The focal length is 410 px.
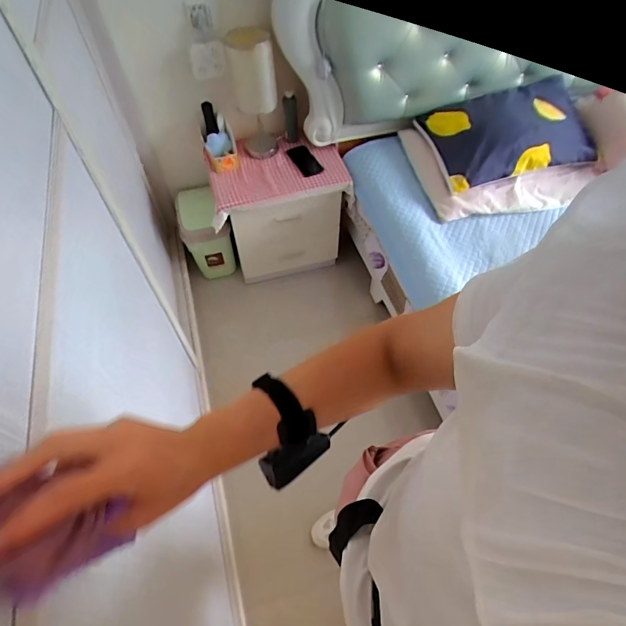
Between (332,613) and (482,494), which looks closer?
(482,494)

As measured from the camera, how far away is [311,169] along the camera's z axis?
1516 mm

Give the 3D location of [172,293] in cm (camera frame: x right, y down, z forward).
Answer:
(-53.6, -7.5, 158.2)

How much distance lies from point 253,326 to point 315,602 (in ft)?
3.344

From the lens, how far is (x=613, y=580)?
17.2 cm

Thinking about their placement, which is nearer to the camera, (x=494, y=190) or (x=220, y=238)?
(x=494, y=190)

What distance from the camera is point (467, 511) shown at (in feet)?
0.742

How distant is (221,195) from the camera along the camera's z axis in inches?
53.13

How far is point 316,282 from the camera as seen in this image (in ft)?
5.900

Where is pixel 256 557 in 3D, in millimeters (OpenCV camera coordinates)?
(-171, 747, 1265)

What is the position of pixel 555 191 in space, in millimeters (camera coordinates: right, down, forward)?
(824, -414, 1411)

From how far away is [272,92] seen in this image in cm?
123.4

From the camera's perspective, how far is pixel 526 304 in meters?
0.230

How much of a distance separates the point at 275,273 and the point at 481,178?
85.0 cm

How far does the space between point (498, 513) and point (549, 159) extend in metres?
1.523

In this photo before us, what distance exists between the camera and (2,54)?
0.487 m

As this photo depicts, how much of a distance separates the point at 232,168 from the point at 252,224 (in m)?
0.198

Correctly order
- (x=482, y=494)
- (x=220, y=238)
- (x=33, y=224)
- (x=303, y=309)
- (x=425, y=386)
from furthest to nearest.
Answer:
(x=303, y=309) > (x=220, y=238) > (x=33, y=224) > (x=425, y=386) > (x=482, y=494)

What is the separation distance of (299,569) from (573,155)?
163.8 centimetres

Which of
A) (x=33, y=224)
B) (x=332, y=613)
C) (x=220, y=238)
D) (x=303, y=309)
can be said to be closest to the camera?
(x=33, y=224)

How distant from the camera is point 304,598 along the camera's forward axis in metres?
1.248

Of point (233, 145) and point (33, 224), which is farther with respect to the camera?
point (233, 145)
